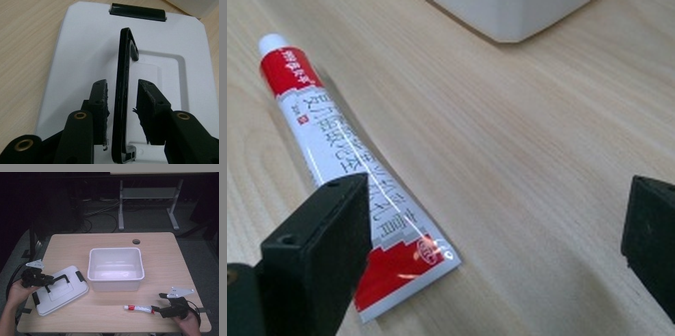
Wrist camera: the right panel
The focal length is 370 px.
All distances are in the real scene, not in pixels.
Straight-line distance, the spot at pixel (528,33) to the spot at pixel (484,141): 0.06 meters.
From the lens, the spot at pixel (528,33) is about 0.17 meters away.
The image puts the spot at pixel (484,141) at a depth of 0.15 meters.
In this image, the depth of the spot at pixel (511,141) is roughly 0.15 meters.
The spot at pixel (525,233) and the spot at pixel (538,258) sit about 0.01 meters from each other.
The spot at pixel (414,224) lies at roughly 0.12 meters from the camera.
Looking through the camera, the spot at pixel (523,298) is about 0.11 meters away.
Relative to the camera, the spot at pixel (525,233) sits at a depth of 0.13 meters.
